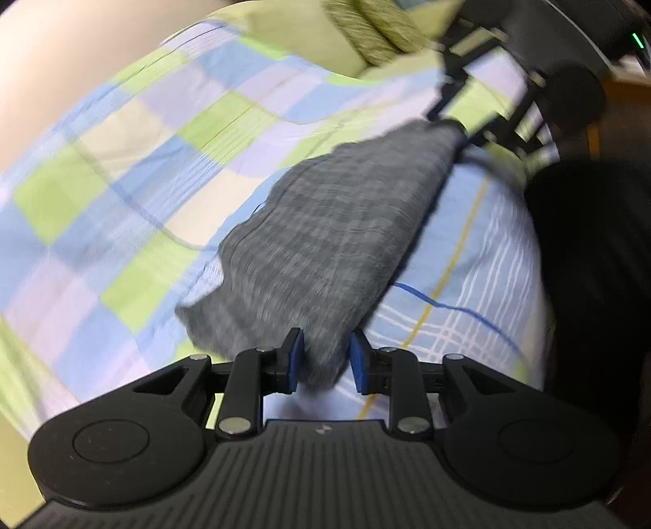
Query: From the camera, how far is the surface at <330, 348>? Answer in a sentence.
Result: It's about 16.9 cm away.
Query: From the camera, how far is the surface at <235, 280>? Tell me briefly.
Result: Roughly 26.7 cm.
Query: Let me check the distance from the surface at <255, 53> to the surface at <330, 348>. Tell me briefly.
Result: Just about 79.5 cm.
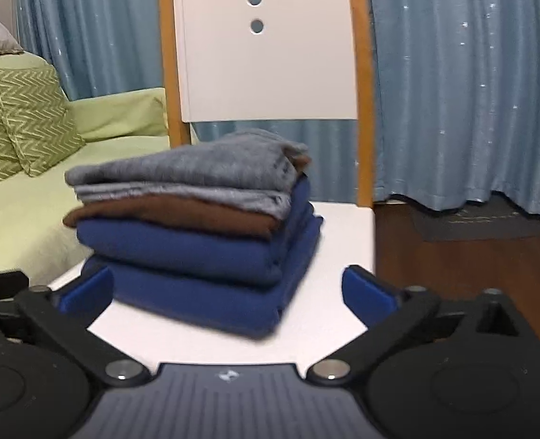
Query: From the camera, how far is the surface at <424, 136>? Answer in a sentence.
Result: It's about 136.1 cm away.
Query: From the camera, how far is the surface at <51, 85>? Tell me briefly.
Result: Roughly 100.8 cm.
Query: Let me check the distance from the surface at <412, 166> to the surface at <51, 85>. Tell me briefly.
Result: Just about 146.4 cm.
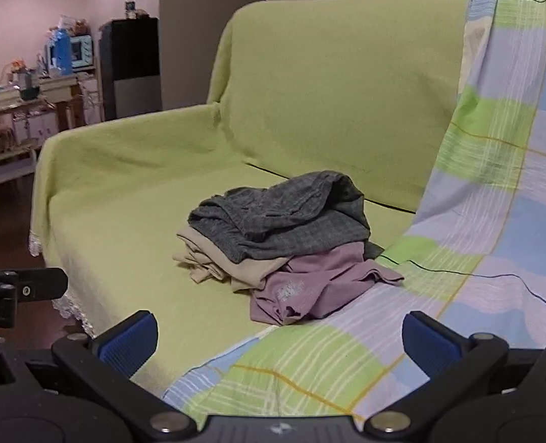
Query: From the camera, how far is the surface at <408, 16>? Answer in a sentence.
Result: It's about 64.0 cm away.
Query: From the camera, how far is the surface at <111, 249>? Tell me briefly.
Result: Roughly 62.1 cm.
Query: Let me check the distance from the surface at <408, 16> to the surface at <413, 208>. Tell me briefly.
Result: Just about 38.2 cm.
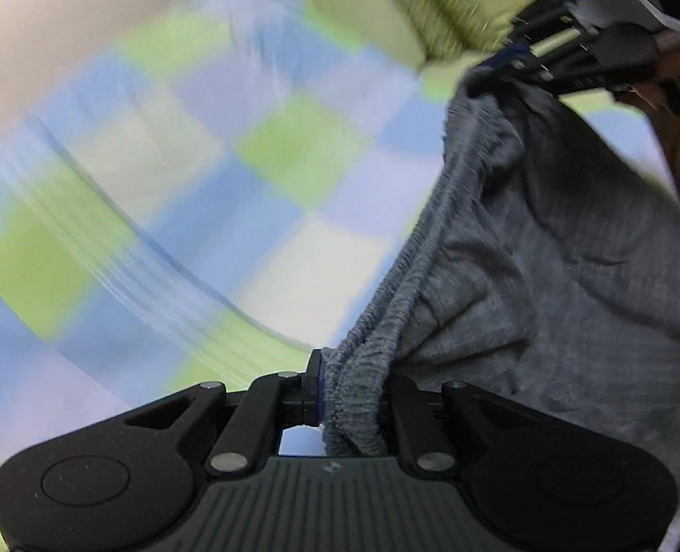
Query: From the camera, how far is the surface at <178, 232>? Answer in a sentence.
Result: It's about 39.3 cm away.
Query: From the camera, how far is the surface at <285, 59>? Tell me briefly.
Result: Roughly 49.8 cm.
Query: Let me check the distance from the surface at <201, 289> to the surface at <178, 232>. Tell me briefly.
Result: Just about 7.5 cm.
